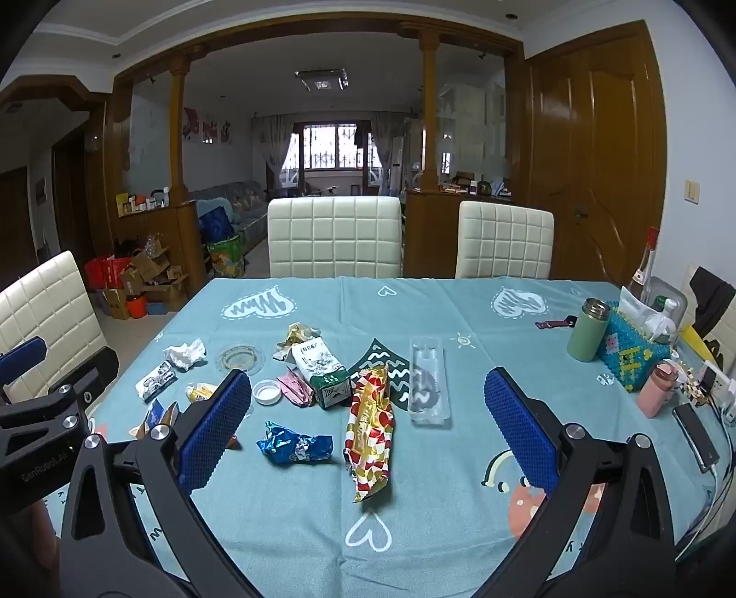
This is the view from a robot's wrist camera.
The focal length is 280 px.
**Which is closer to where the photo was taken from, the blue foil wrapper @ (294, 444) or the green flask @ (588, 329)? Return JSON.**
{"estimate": "blue foil wrapper"}

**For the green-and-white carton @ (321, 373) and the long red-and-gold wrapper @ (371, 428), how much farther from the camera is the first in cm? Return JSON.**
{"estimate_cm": 5.7}

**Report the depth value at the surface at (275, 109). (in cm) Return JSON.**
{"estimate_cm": 447.5}

